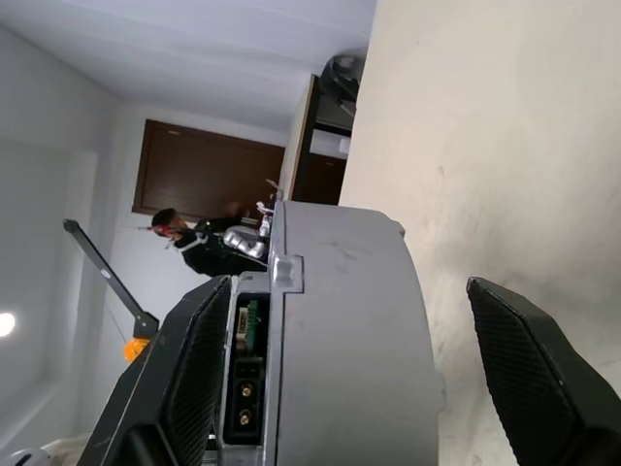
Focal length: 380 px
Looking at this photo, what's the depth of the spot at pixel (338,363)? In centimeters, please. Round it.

8 cm.

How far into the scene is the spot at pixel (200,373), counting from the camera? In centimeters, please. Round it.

8 cm.

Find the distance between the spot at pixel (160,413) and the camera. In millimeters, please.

62 mm.

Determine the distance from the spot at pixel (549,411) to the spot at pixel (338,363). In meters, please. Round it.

0.04 m.

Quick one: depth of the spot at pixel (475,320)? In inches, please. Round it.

4 in.

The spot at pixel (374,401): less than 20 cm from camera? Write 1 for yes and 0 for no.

1

